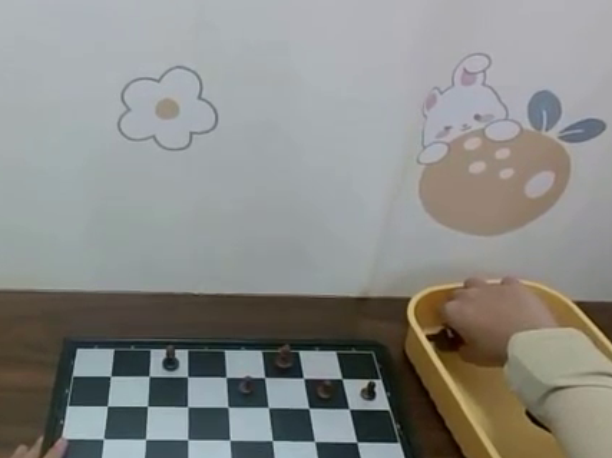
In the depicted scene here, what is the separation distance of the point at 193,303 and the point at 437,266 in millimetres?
261

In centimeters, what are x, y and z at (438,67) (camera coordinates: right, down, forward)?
(10.7, -14.9, 59.2)

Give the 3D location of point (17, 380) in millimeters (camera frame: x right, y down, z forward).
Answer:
(-266, 157, 582)

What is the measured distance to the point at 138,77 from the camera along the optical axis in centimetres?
54.7

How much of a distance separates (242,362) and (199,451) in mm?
109

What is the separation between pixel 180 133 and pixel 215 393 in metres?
0.26

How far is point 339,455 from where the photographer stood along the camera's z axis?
56.6 cm

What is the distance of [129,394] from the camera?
1.904ft

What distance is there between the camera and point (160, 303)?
2.260 feet

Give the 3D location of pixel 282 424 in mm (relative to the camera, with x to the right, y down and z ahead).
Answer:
(-21, 187, 580)

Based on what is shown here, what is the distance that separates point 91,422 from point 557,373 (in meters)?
0.36

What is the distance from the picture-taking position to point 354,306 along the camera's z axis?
0.75 m

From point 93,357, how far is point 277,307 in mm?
208

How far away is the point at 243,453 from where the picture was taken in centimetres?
55.3

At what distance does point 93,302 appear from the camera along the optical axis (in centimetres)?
67.9

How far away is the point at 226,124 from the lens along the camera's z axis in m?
0.59

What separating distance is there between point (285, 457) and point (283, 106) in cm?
32.9

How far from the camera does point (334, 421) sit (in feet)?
1.93
